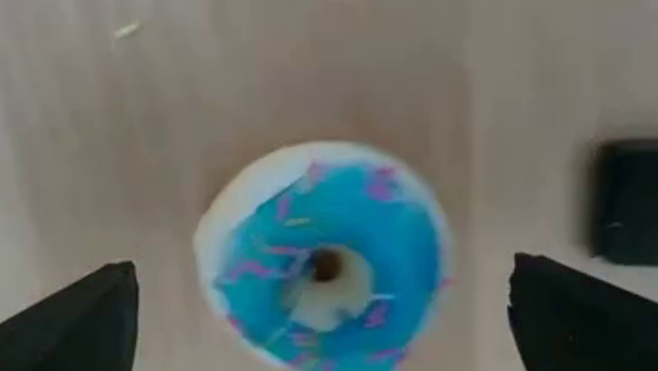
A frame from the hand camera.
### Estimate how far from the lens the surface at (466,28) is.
0.117 m

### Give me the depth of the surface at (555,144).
0.127 m

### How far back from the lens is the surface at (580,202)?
0.132 m

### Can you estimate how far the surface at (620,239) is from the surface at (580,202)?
0.011 m

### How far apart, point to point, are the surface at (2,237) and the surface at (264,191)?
0.063 m

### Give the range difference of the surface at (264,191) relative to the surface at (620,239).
-0.023 m

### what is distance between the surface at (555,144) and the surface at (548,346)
0.046 m

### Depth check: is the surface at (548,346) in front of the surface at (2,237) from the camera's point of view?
yes

